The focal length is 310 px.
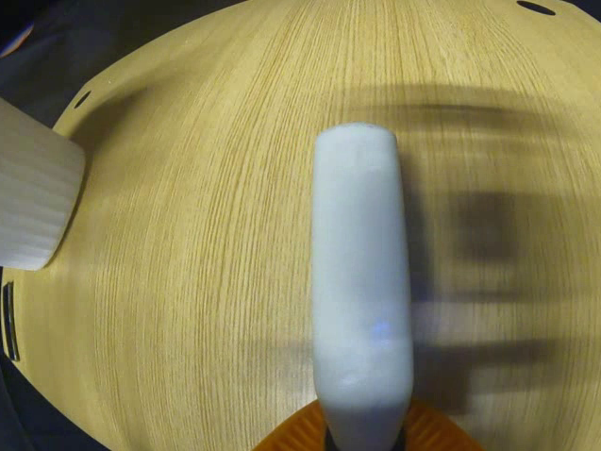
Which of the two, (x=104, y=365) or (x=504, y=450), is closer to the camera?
(x=504, y=450)

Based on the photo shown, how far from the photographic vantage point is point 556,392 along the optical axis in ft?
0.297

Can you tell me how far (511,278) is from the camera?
0.124 m

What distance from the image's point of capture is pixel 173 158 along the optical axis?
0.248 meters

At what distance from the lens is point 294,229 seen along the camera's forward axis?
0.178 metres

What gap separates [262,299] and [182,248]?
3.11 inches

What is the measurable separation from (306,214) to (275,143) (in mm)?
69

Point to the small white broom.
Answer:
[360,264]

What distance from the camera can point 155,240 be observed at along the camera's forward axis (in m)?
0.220

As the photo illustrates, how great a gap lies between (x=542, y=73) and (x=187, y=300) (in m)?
0.340

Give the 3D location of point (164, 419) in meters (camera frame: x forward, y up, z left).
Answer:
(0.169, -0.158, 0.114)

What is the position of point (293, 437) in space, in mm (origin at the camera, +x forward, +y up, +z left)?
(89, -91, 7)

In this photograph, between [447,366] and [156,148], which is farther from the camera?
[156,148]

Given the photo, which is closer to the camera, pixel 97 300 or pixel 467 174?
pixel 467 174

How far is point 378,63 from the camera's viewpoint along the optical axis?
21.0 cm

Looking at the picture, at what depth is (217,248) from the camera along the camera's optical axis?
7.65 inches

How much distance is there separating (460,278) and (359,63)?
20.6 centimetres

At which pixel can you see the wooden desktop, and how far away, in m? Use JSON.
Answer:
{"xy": [577, 208], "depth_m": 0.119}

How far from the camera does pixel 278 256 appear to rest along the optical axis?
176 mm
